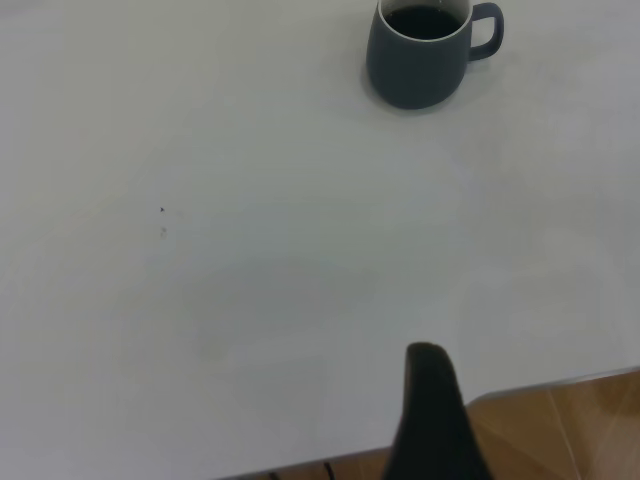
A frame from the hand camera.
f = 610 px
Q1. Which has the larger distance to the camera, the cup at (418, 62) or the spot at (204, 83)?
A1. the spot at (204, 83)

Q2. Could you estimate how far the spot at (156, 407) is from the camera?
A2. roughly 47.7 centimeters

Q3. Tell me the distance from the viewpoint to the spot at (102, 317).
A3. roughly 50.9 centimeters

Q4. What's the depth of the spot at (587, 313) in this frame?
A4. roughly 49.7 centimeters

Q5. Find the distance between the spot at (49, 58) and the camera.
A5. roughly 62.9 centimeters

